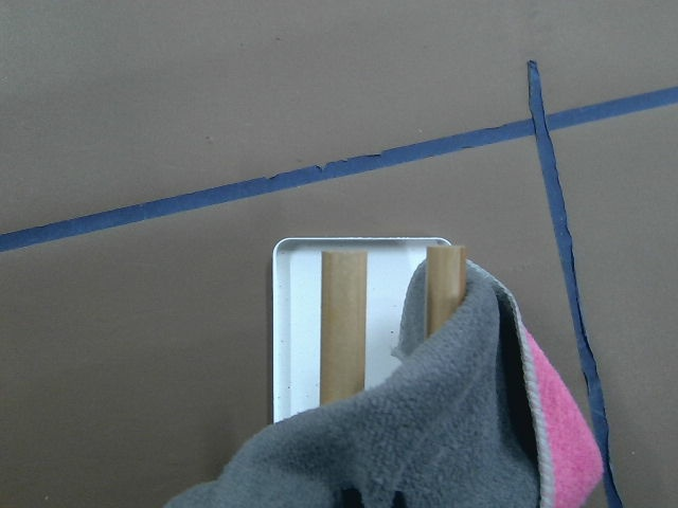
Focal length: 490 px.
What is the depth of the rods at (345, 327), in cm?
16.3
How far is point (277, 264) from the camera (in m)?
0.292
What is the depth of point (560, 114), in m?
0.296
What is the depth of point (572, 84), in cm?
29.5
